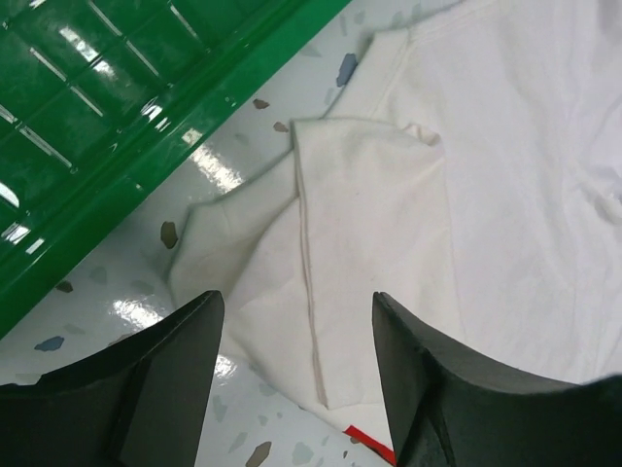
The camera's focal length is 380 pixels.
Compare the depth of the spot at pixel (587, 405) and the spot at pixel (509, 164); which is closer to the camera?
spot at pixel (587, 405)
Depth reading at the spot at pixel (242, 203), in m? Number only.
0.21
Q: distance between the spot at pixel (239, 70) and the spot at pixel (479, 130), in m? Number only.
0.22
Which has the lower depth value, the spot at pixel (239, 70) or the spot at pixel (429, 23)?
spot at pixel (239, 70)
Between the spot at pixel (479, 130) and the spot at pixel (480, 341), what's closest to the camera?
spot at pixel (479, 130)
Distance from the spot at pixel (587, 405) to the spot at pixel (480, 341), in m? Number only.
0.33
